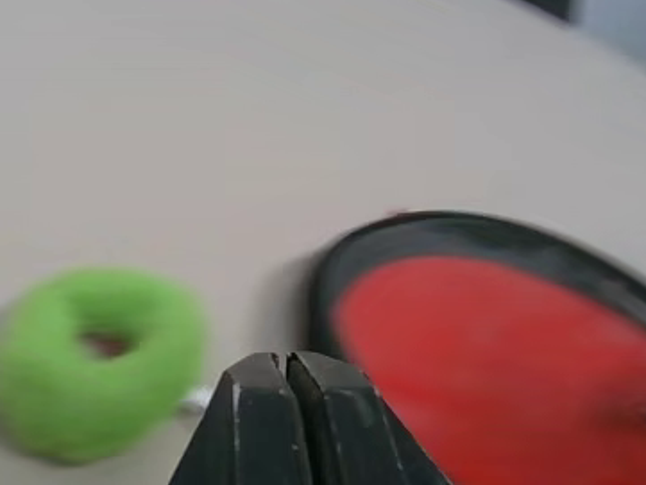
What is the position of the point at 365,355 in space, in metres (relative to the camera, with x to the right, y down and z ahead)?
(0.013, 0.037, 0.230)

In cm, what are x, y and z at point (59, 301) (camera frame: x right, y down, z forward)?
(-7.5, 1.7, 19.2)

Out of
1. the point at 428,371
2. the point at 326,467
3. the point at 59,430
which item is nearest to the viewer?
the point at 326,467

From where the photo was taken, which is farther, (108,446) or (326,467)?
(108,446)

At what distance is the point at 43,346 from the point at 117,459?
0.121 ft

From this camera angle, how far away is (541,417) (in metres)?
0.239

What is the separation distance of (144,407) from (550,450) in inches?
5.14

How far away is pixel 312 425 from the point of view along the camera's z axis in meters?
0.074

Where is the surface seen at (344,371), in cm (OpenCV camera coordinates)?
(0.2, 1.5, 8.3)

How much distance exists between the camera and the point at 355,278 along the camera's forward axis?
26.5cm

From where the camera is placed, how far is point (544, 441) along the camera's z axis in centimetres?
23.1

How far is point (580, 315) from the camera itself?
0.985 ft

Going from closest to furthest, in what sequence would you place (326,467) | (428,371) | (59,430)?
(326,467)
(59,430)
(428,371)

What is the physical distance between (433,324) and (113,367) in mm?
126

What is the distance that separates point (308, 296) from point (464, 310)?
0.194ft

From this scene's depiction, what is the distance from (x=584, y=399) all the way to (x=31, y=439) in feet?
0.614

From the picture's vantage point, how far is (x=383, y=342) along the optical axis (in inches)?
9.48

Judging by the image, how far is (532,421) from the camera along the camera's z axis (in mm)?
236

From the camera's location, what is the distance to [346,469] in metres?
0.067

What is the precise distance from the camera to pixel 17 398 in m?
0.169

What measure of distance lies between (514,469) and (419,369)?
0.140ft

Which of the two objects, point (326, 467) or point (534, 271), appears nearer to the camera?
point (326, 467)
